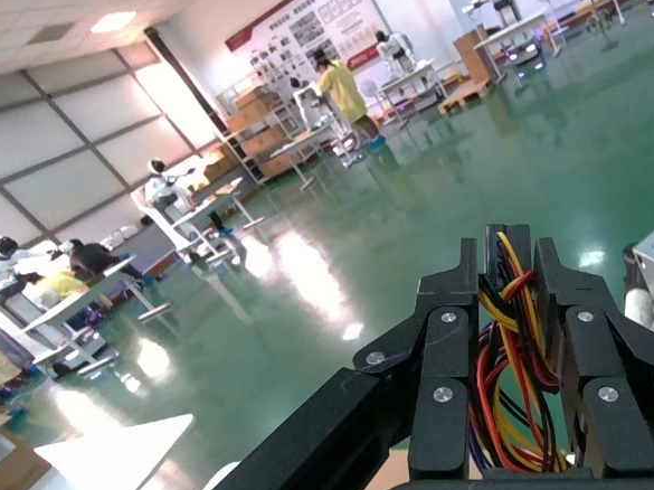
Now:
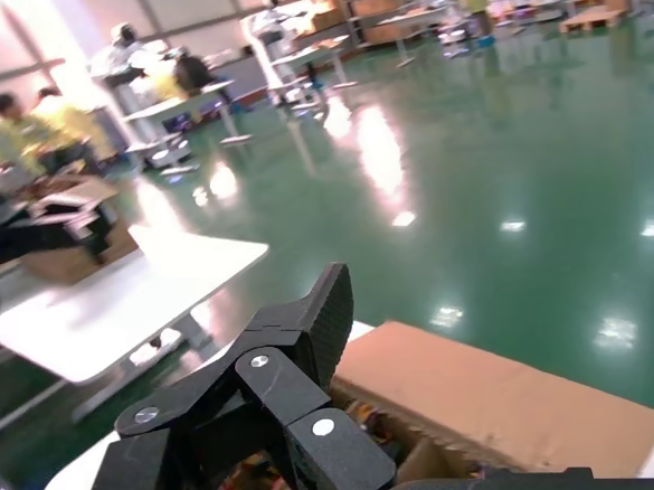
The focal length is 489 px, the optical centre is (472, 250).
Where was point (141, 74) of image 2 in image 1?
[31, 280]
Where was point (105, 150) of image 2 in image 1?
[6, 372]
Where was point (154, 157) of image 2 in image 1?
[66, 359]
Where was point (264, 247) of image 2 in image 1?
[189, 418]
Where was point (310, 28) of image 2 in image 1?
[204, 181]
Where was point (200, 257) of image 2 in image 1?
[122, 453]
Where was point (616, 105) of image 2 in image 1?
[509, 162]
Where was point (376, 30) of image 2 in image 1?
[270, 163]
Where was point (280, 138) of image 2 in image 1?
[201, 295]
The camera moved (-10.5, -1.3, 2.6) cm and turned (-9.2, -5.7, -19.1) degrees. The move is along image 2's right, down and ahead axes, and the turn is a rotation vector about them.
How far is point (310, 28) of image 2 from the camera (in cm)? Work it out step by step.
Same point in image 1: (204, 181)
Lens distortion: small
Without the rotation = (204, 181) rotated by (9.2, 5.7, 19.1) degrees = (302, 27)
Shift in x = 302 - 310 = -8 px, too small to triangulate
Depth by eye ≈ 649.9 cm
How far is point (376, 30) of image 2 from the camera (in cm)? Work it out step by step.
Same point in image 1: (270, 163)
Lens distortion: small
Without the rotation = (270, 163) rotated by (9.2, 5.7, 19.1) degrees = (368, 29)
Shift in x = 368 - 376 = -8 px, too small to triangulate
Depth by eye ≈ 728.5 cm
